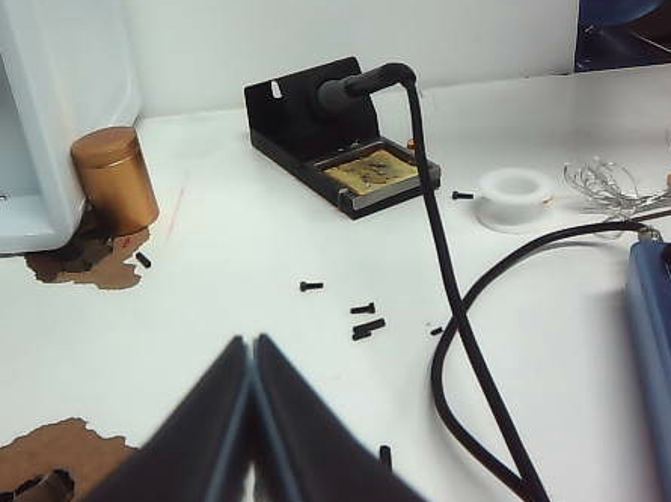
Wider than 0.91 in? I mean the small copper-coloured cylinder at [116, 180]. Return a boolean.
True
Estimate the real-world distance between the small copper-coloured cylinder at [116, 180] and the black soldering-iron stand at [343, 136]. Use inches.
Just about 7.1 in.
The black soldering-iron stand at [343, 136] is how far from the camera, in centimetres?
About 53.5 cm from the camera.
